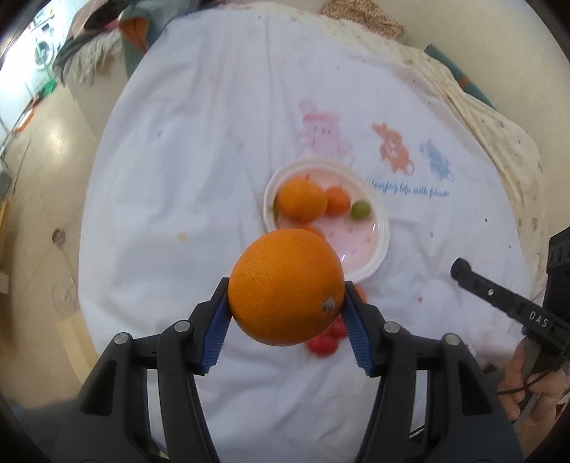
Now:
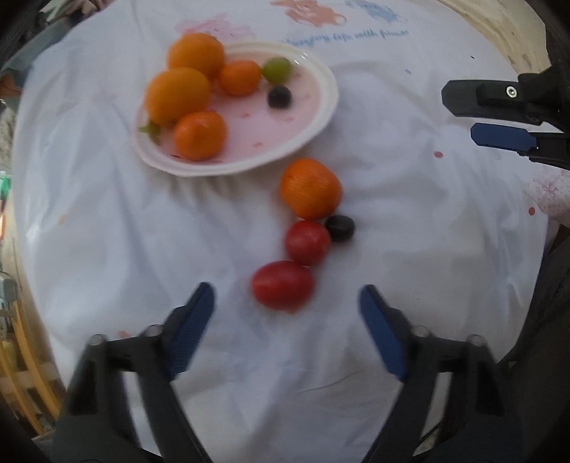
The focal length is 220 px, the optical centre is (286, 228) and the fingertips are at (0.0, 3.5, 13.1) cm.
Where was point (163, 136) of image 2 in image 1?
[280, 221]
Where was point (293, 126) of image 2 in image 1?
[355, 257]
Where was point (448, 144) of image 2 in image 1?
[429, 293]
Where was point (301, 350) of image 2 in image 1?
[319, 377]
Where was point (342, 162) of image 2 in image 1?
[369, 290]
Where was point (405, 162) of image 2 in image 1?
[400, 300]
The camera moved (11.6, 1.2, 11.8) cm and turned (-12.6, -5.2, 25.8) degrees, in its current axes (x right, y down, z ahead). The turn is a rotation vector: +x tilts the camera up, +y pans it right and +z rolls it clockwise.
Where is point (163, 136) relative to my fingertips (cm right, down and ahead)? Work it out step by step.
In image 1: (280, 221)
Lens distortion: too large to triangulate
Depth by eye ~ 16.6 cm
Right of the camera ~ -11.2 cm
Down from the camera ~ -8.4 cm
Offset = (right, down, depth) - fingertips = (-11.2, -8.4, 16.6) - (0.0, 3.5, 13.1) = (-11.2, -11.9, 3.5) cm
Is that point where the fingertips would close? no
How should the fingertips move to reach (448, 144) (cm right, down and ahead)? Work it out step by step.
In image 1: (429, 293)
Lens distortion: too large to triangulate
Depth by eye ~ 18.0 cm
Right of the camera ~ 17.9 cm
Down from the camera ~ -9.3 cm
Offset = (right, down, depth) - fingertips = (17.9, -9.3, 18.0) - (0.0, 3.5, 13.1) = (17.9, -12.8, 4.9) cm
Is that point where the fingertips would close? no
